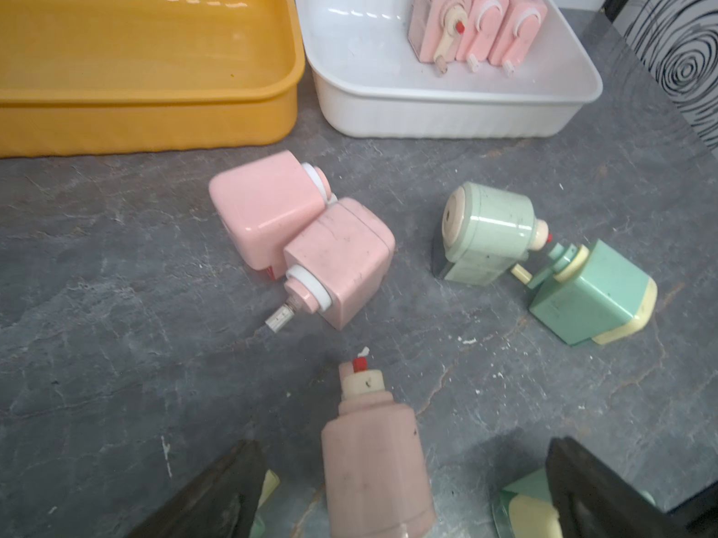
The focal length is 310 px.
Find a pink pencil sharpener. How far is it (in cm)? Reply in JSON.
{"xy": [340, 254], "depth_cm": 20.3}
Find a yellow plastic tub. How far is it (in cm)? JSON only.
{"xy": [93, 77], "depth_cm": 30.2}
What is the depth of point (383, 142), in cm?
35.8
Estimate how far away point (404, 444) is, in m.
0.163
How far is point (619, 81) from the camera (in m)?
0.534
